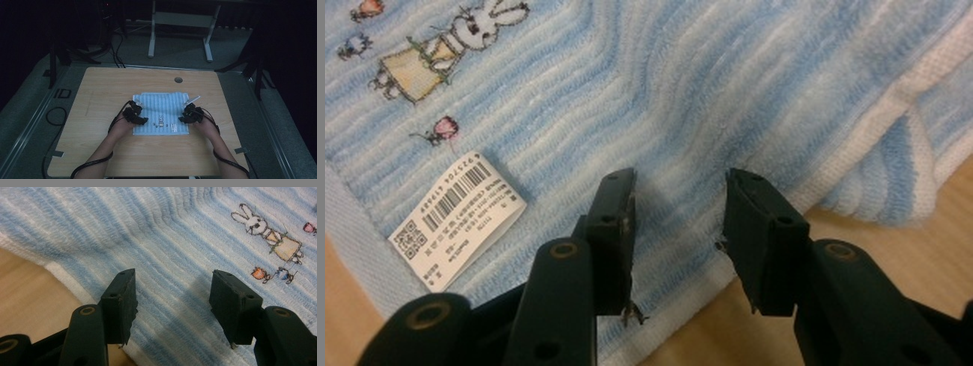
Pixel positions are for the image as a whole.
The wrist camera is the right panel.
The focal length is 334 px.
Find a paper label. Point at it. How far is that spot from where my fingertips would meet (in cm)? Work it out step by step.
Where the fingertips would meet: at (674, 202), depth ≈ 11.2 cm
Paper label: at (455, 218), depth ≈ 11.3 cm
Forward = object depth - fingertip depth = 11.3 - 11.2 = 0.1 cm
Right of the fingertips ≈ -7.4 cm
Down from the fingertips ≈ 0.6 cm
Distance = √(forward² + right² + down²) = √(0.1² + (-7.4)² + 0.6²) = 7.4 cm
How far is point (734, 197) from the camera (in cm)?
8.8
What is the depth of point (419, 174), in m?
0.116
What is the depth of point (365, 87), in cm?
12.4
